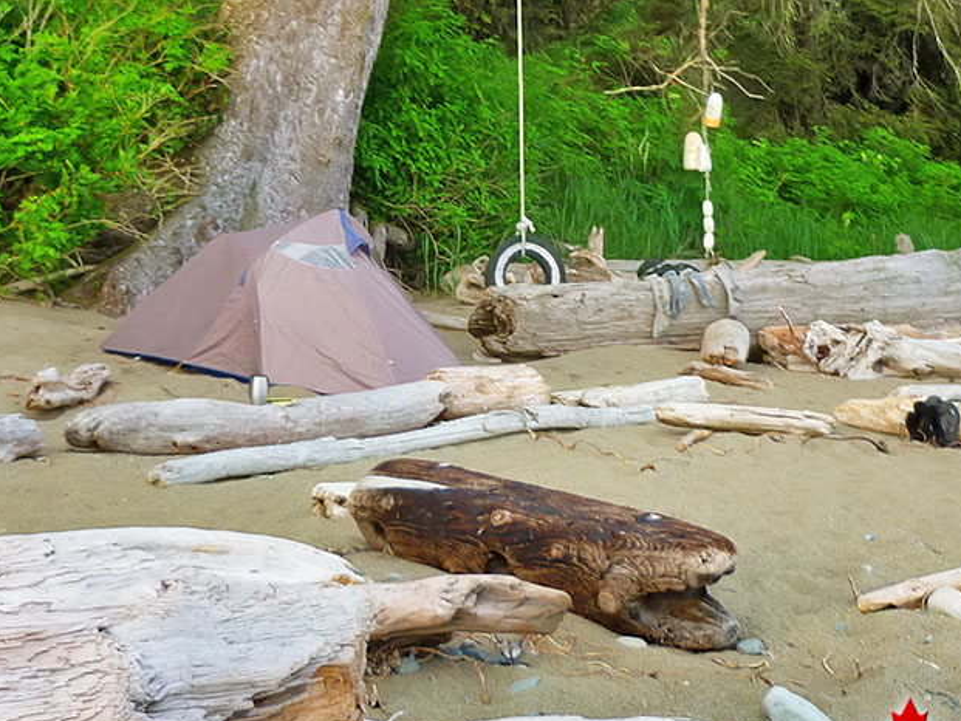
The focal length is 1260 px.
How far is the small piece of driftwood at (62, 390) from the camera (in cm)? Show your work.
Opposite edges: (24, 392), (110, 382)
True size ≈ 39.7 cm
Apparent size = √((110 - 24)² + (392 - 382)²) = 87 px
Depth = focal length × true size / apparent size = 1260 × 39.7 / 87 = 575.0 cm
